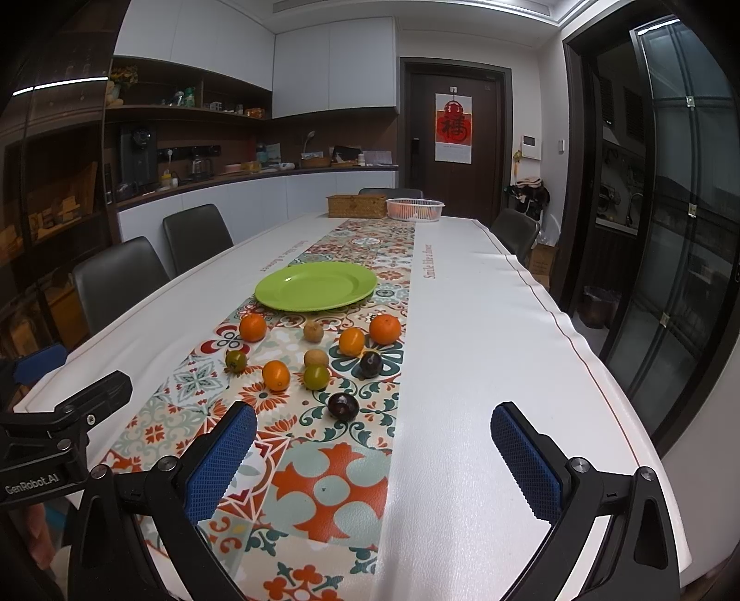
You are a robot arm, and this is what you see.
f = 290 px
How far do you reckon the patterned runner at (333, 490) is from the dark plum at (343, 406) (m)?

0.080 meters

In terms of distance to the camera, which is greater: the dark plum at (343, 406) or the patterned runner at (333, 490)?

the dark plum

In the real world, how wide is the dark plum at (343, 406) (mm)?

30 millimeters

